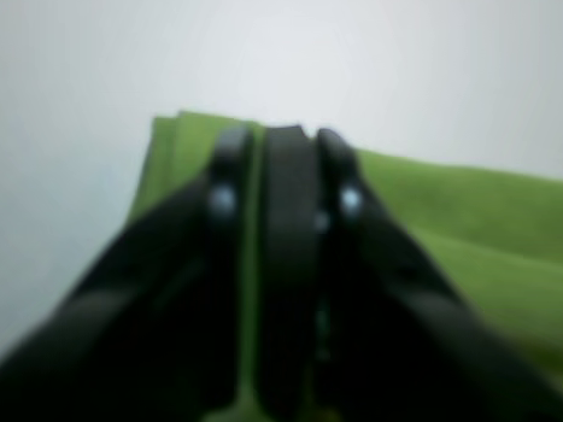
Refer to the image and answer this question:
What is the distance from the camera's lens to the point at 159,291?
0.084 m

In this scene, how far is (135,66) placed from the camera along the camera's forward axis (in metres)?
0.177

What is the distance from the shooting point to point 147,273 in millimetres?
85

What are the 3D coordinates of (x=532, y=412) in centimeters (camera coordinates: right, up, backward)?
(2.4, -2.0, -6.4)

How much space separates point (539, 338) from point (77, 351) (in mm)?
116

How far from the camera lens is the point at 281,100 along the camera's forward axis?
17.8 centimetres

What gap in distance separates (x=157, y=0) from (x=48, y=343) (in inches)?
5.27

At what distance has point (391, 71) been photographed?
7.21 inches

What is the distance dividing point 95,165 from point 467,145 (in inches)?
3.90

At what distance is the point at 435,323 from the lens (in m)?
0.076

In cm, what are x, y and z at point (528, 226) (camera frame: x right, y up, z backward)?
(6.1, -0.4, -16.5)

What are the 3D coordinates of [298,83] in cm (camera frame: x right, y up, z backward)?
(0.4, 3.5, -18.0)

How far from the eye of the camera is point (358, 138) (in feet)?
0.580

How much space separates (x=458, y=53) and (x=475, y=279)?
68 mm

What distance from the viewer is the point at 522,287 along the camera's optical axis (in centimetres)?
15.6

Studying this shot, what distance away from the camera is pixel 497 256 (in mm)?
162

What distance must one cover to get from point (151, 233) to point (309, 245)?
23 millimetres
